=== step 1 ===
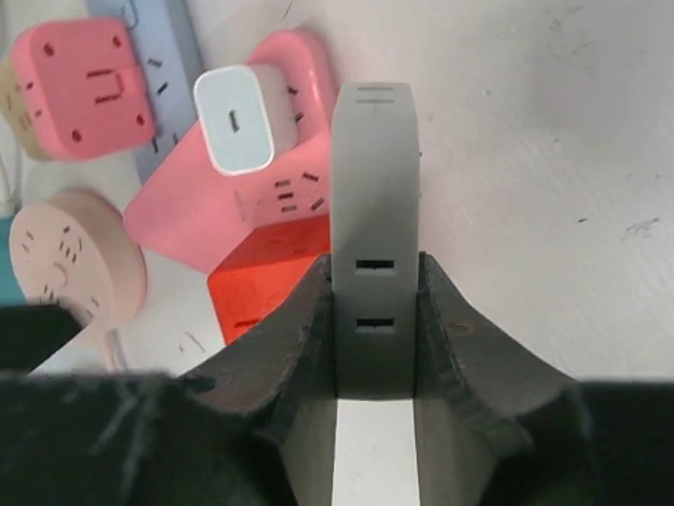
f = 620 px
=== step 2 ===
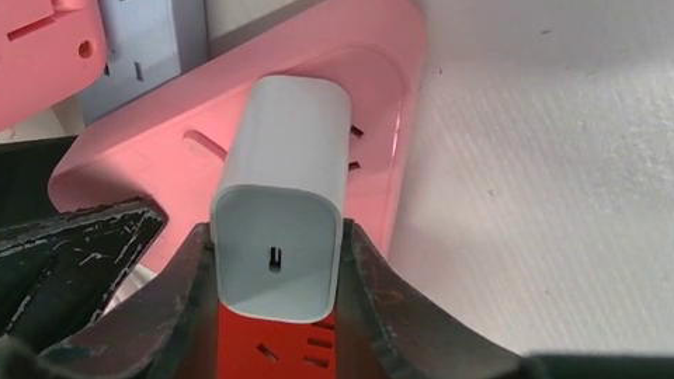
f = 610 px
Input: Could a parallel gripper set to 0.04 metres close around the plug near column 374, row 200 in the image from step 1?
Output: Yes
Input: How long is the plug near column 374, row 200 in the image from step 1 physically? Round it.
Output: 0.06 metres.
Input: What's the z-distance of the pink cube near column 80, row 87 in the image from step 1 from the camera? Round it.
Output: Depth: 0.29 metres.
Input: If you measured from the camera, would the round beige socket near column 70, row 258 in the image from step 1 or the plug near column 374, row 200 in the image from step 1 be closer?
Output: The plug is closer to the camera.
